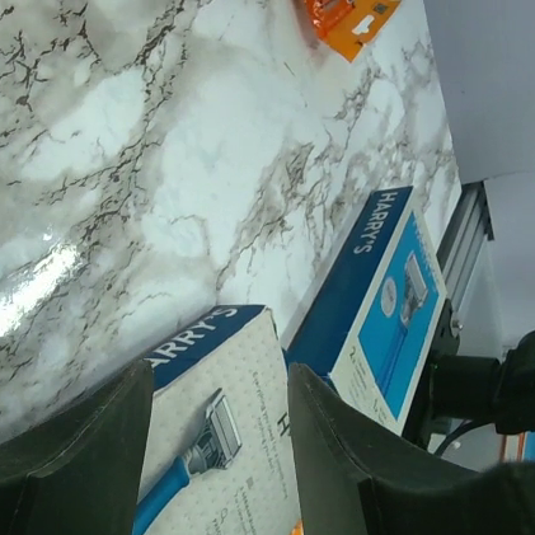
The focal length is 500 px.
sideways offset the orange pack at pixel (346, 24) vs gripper 7.3cm to the right.
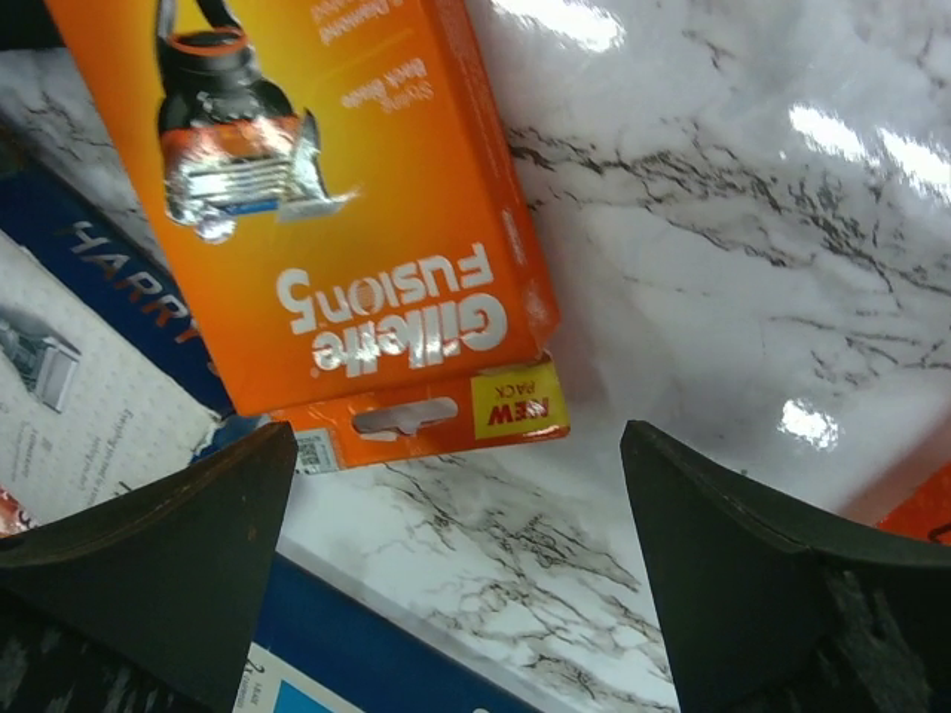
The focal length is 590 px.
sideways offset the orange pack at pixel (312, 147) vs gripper 3.3cm to the left.
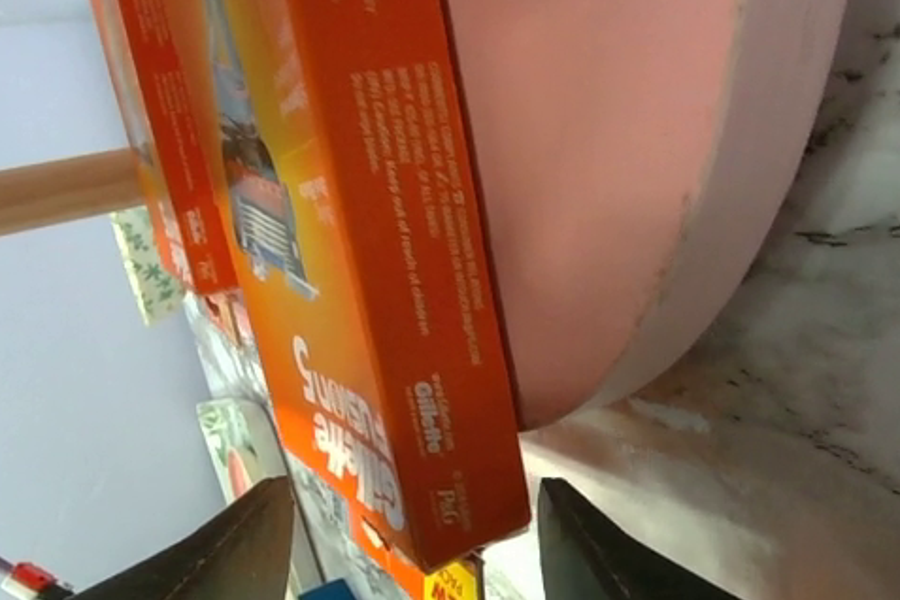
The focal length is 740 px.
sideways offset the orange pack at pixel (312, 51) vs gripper 1.4cm to the left.
